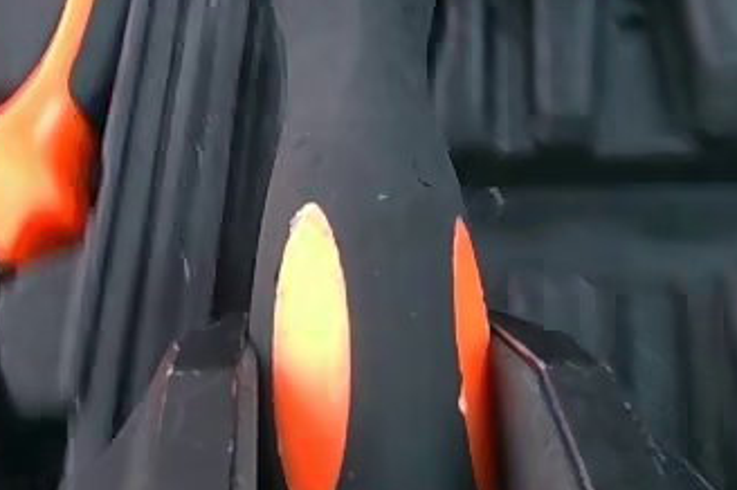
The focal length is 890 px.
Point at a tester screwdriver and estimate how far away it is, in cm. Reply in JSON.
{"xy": [369, 311], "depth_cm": 8.0}
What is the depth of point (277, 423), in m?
0.08
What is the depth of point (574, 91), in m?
0.13
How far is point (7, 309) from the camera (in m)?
0.13
